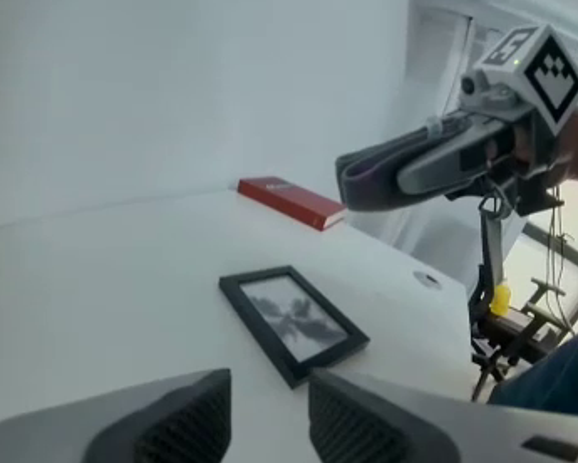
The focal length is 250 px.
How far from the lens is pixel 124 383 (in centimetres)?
15.6

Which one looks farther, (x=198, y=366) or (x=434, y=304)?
(x=434, y=304)

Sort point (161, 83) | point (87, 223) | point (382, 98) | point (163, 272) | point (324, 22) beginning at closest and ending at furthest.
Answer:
1. point (163, 272)
2. point (87, 223)
3. point (161, 83)
4. point (324, 22)
5. point (382, 98)

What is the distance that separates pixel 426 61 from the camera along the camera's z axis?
1.465 metres

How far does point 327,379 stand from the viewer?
0.324 ft

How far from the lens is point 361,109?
1142 mm

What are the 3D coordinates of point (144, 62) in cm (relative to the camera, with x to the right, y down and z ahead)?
(-23.1, -28.4, 34.0)

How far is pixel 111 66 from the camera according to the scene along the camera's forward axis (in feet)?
0.979

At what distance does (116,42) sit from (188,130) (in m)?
0.212

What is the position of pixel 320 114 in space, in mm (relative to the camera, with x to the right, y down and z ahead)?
(117, -417, 868)

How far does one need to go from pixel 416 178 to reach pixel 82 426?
252 mm

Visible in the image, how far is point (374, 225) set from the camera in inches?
72.60

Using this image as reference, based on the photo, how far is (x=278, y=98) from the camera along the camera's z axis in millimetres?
654

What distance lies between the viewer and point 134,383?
0.159 m

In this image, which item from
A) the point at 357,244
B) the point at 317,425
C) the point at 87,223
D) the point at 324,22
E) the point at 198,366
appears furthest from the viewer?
the point at 324,22

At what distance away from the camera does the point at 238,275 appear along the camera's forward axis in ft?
1.006

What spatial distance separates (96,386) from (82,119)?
371 millimetres

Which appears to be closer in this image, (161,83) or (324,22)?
(161,83)

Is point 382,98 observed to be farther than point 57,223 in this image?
Yes

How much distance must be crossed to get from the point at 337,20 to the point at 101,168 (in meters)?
0.824

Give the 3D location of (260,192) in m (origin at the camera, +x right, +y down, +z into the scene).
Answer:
(-0.070, -0.098, 0.618)

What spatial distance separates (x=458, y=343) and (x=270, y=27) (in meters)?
0.730

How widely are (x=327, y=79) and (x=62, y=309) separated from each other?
0.932 meters
